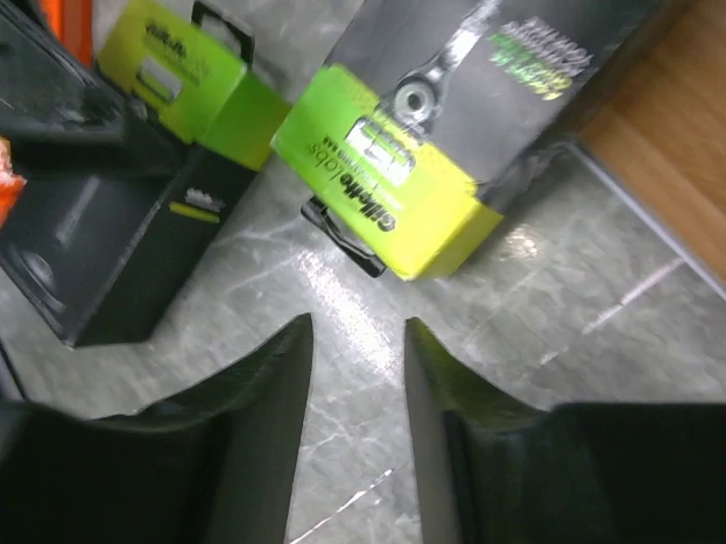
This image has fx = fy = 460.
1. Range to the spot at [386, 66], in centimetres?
19.0
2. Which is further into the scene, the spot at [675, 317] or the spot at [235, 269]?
spot at [235, 269]
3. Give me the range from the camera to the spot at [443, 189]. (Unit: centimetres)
18.2
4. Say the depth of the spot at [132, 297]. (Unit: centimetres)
26.5
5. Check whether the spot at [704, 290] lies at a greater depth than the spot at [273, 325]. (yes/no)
no
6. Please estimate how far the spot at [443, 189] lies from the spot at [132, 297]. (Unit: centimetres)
19.1
